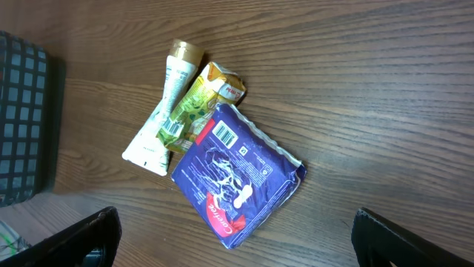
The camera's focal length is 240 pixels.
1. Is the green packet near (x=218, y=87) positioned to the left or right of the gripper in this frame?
Left
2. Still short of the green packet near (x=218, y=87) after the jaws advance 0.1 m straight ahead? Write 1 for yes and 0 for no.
1
